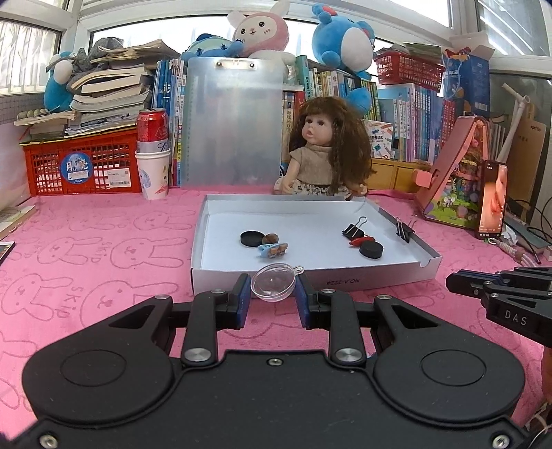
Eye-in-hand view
[INFO] the clipboard at pixel (x=235, y=121) depth (centimeters): 55.3
[INFO] spatial distance the grey tray at pixel (x=345, y=282) to the clipboard at pixel (x=235, y=121) (centimeters): 44.3
[INFO] range to the red clip at pixel (x=361, y=240) (centimeters): 36.1
[INFO] the phone at pixel (x=493, y=200) or the grey tray at pixel (x=345, y=282) farther away: phone
[INFO] camera-to-doll at pixel (x=323, y=152) distance (centimeters): 50.9
[INFO] measured depth of the can at pixel (x=152, y=126) (centimeters): 43.0
